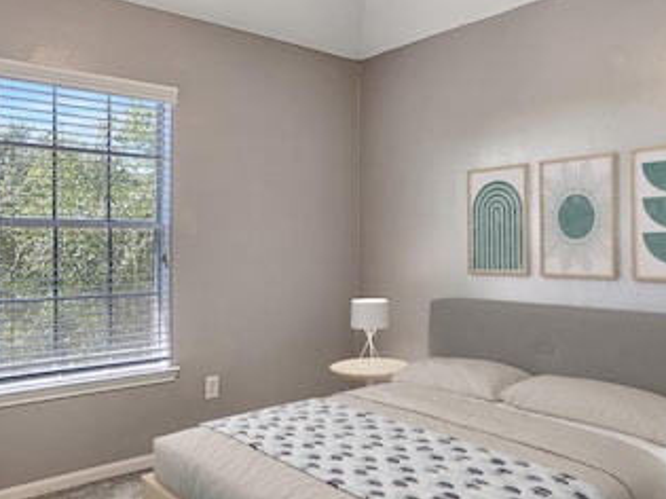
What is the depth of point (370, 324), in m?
3.91
